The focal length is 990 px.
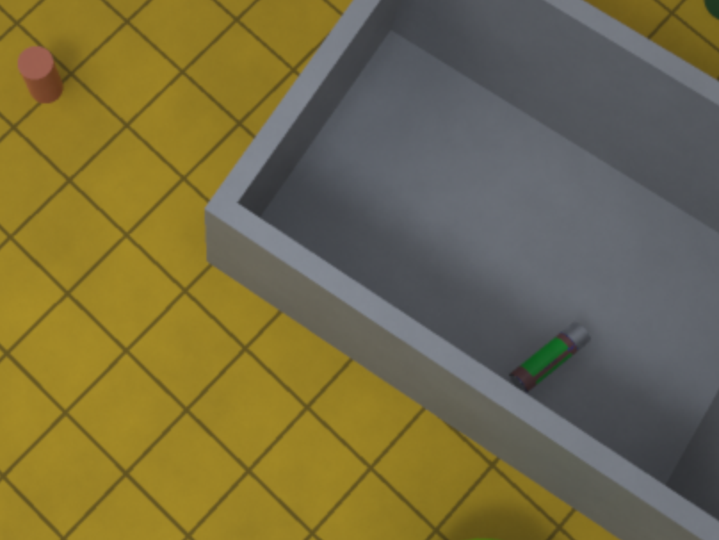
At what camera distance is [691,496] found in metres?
0.558

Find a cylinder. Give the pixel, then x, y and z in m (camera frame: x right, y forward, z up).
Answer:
(40, 73), at (-0.186, 0.559, 0.114)

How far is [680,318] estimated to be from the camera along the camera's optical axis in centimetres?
61.9

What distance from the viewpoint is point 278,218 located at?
0.598m

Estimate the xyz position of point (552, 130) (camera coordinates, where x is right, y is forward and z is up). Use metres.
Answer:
(0.118, 0.633, 0.086)

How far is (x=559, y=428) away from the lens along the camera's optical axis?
0.475 meters

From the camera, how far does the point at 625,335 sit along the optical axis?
2.009 ft

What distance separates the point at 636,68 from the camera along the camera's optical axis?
0.530 meters

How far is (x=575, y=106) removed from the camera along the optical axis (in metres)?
0.594

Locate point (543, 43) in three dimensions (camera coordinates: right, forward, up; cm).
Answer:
(9.9, 55.5, 12.3)

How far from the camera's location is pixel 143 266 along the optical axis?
22.96 inches
